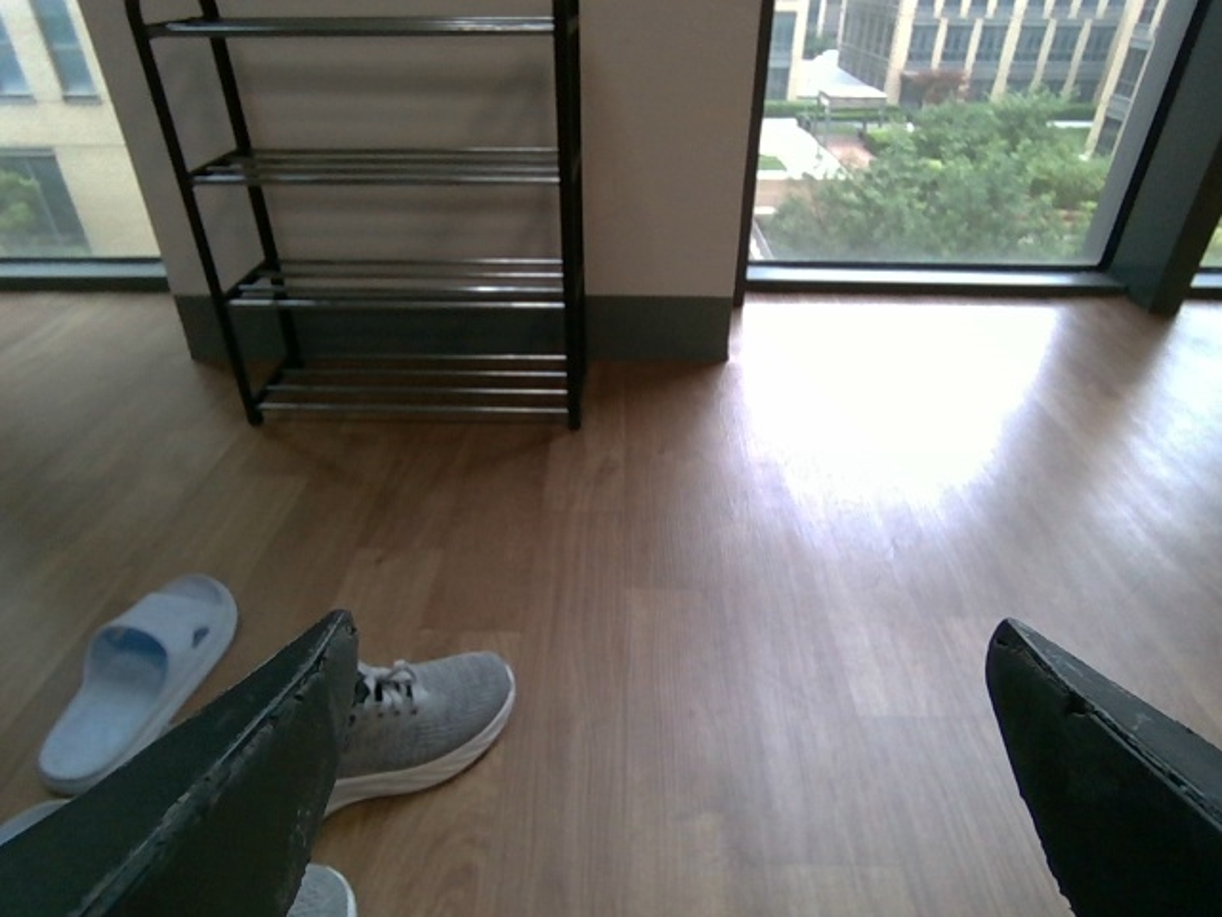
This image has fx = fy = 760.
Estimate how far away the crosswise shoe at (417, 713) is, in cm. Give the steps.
True span: about 9.5 cm
Edge pixels: (413, 664), (424, 788)
Span in the image = sqrt((424 - 413)^2 + (788 - 664)^2) = 124 px
Depth = focal length * true span / span in the image = 760 * 9.5 / 124 = 58.2 cm
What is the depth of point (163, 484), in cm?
98.4
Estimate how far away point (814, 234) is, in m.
1.569
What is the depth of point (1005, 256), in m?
1.558
